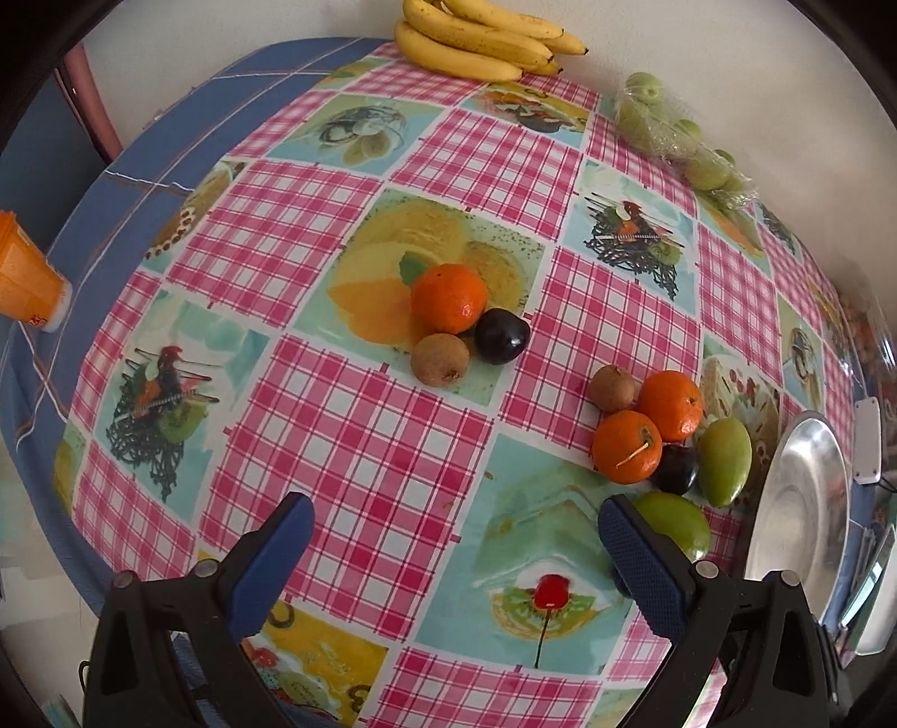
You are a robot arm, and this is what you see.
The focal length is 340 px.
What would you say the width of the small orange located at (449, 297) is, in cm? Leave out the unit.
3.5

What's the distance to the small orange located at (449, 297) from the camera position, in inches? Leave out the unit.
6.0

